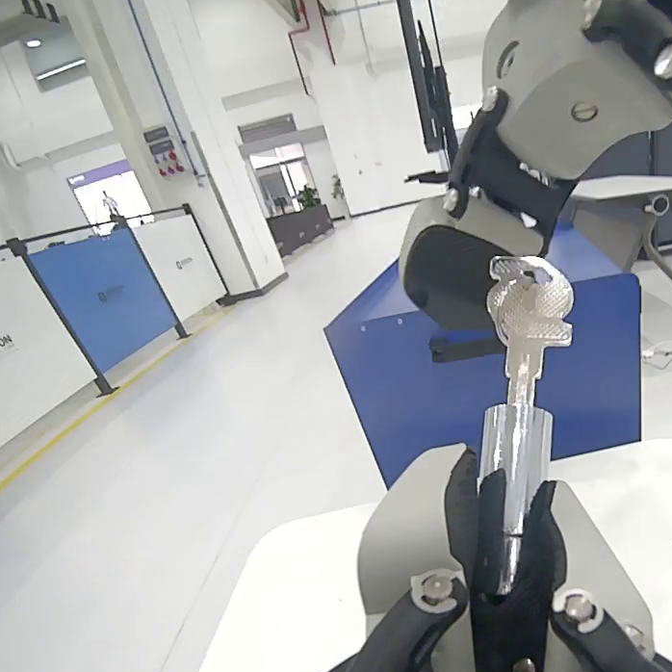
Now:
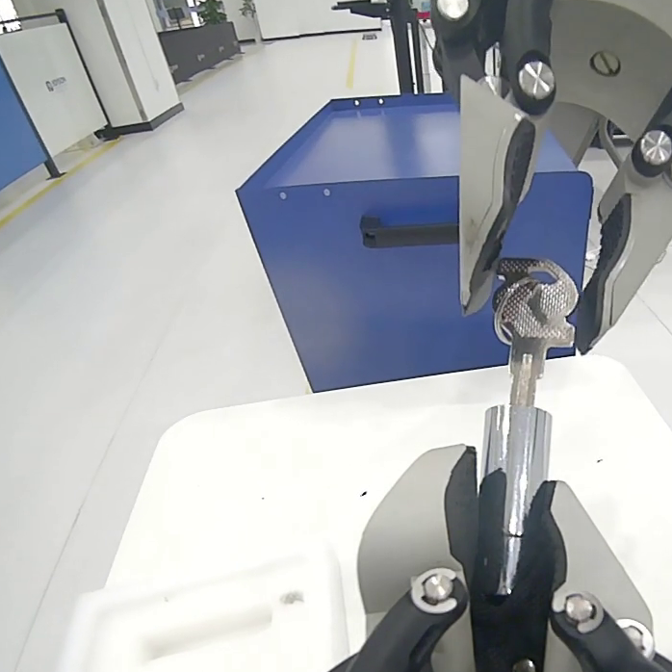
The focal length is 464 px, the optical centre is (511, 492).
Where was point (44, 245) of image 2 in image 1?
[173, 393]
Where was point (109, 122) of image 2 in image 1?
[228, 291]
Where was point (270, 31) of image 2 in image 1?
[356, 208]
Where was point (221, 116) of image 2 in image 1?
[319, 280]
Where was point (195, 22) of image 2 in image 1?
[296, 207]
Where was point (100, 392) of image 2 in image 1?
[211, 513]
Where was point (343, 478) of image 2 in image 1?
hidden
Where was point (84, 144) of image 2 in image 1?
[207, 310]
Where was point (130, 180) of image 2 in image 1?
[245, 336]
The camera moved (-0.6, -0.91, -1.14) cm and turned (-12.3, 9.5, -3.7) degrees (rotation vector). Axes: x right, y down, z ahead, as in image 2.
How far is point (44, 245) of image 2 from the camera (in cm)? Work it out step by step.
Same point in image 1: (173, 393)
Lens distortion: too large to triangulate
Estimated depth ~ 247.5 cm
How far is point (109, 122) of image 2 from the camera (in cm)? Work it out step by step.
Same point in image 1: (228, 291)
Lens distortion: too large to triangulate
Estimated depth ~ 419.3 cm
